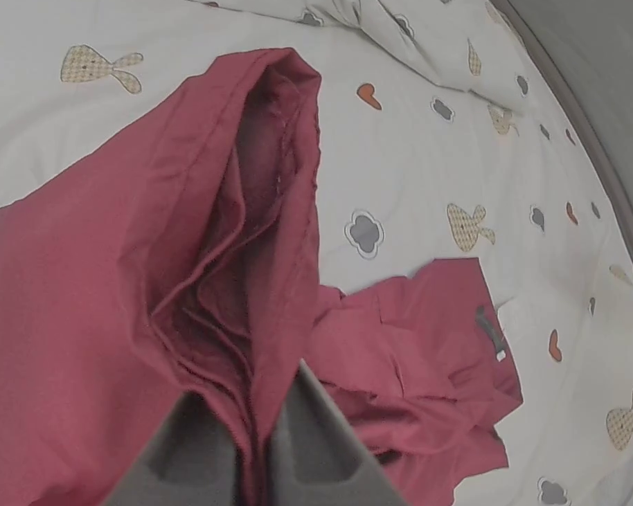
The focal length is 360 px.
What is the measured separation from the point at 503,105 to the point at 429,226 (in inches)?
13.84

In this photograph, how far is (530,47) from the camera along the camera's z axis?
34.08 inches

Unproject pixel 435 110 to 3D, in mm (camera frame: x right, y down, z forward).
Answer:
(180, -198, 492)

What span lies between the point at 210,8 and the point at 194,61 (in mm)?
102

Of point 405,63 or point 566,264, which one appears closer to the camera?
point 405,63

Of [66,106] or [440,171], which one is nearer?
[66,106]

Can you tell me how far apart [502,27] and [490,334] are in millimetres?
593

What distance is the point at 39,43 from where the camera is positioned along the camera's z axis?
9.24 inches

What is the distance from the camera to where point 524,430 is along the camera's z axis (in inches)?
15.42

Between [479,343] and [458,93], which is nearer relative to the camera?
[479,343]

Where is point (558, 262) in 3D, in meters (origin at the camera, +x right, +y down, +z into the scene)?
(0.375, 0.032, 0.527)

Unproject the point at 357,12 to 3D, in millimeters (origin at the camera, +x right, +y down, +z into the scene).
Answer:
(68, -323, 424)

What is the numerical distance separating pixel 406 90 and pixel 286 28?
0.19m

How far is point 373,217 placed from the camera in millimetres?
370

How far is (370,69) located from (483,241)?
0.27 metres

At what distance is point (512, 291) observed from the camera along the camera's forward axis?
44.8 cm

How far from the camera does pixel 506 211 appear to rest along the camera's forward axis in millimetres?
493

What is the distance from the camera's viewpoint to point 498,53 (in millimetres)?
551

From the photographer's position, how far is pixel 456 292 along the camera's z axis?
1.194 feet

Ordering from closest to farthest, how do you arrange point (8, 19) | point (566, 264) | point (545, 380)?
point (8, 19)
point (545, 380)
point (566, 264)

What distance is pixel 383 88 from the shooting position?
0.45m

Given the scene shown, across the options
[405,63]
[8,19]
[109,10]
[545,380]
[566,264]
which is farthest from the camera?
[566,264]

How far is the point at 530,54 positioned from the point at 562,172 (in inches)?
18.67
